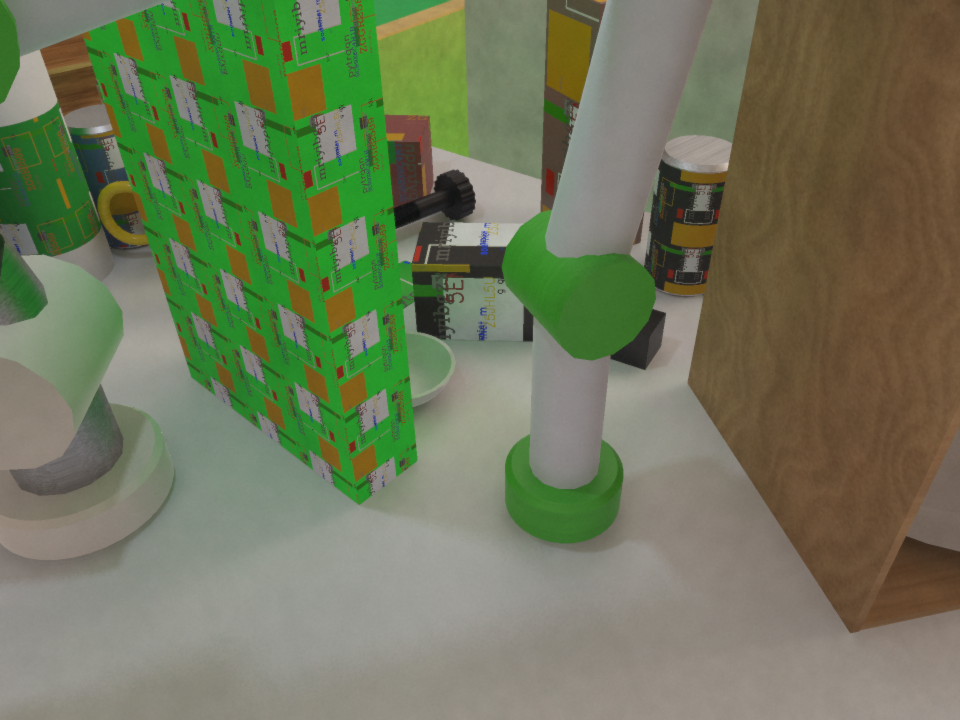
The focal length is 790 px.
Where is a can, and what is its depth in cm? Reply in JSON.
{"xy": [686, 213], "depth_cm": 63.1}
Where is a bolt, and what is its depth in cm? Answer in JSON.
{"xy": [444, 199], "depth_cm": 77.3}
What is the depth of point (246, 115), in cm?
37.2
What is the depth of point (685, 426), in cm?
55.6
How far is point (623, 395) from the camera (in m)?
0.584
